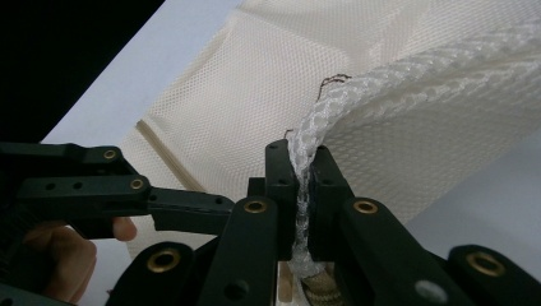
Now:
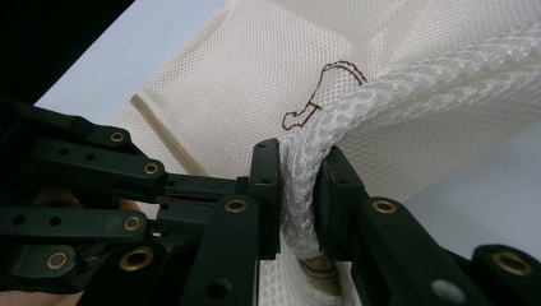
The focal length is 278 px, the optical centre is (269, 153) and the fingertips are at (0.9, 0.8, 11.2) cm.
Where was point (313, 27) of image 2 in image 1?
[309, 43]
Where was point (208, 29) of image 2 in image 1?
[208, 52]
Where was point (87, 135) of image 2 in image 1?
[82, 158]
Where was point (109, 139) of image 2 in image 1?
[102, 157]
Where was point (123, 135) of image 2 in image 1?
[115, 152]
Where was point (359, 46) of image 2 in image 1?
[356, 59]
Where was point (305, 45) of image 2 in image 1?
[303, 61]
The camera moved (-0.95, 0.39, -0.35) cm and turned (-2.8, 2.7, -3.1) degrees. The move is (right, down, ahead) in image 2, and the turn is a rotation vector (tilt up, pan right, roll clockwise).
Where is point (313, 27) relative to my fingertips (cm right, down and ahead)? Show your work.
Match in image 1: (309, 43)
Lens distortion: small
With the camera's turn undone = (309, 43) rotated by (2.8, -2.7, 3.1) degrees = (303, 30)
Parallax in x = 303 − 313 = -10 px
Pixels from centre = 303 − 269 = 34 px
Depth = (focal length × move right − pixels from centre × move ahead) / parallax = (278 × (-0.95) − 34 × (-0.35)) / (-10) = (-264.1 − (-11.9)) / (-10) = -252.2 / (-10) = 25.2 cm
Right of the camera = (x − centre x) × depth / focal length = (313 − 269) × 25.2 / 278 = 4.0 cm
Down from the camera = (y − centre y) × depth / focal length = (27 − 153) × 25.2 / 278 = -11.4 cm
From the fingertips = (right, down, depth) − fingertips = (4.0, -11.4, 25.2) − (0.9, 0.8, 11.2) = (3.1, -12.2, 14.0) cm
Between the fingers? no
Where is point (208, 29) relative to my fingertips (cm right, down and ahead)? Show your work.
Match in image 1: (208, 52)
Lens distortion: small
With the camera's turn undone = (208, 52) rotated by (2.8, -2.7, 3.1) degrees = (199, 31)
Parallax in x = 199 − 208 = -9 px, too small to triangulate
Estimated depth ≈ 30.8 cm
Right of the camera = (x − centre x) × depth / focal length = (208 − 269) × 30.8 / 278 = -6.8 cm
Down from the camera = (y − centre y) × depth / focal length = (29 − 153) × 30.8 / 278 = -13.7 cm
From the fingertips = (right, down, depth) − fingertips = (-6.8, -13.7, 30.8) − (0.9, 0.8, 11.2) = (-7.7, -14.5, 19.6) cm
Between the fingers? no
